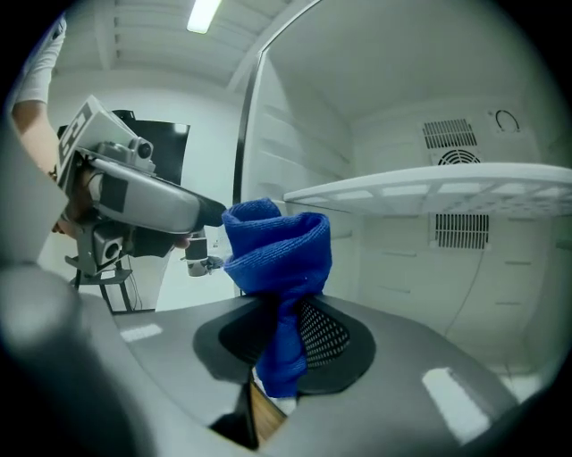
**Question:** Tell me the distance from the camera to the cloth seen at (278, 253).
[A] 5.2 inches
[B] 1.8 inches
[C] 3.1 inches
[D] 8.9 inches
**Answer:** C

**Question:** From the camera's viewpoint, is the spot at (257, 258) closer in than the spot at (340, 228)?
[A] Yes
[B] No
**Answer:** A

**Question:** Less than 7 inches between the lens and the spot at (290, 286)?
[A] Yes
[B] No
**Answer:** A

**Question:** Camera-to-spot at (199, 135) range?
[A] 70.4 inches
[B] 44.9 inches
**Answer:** B

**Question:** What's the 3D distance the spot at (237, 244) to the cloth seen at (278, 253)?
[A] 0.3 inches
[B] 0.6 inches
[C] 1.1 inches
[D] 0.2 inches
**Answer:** C

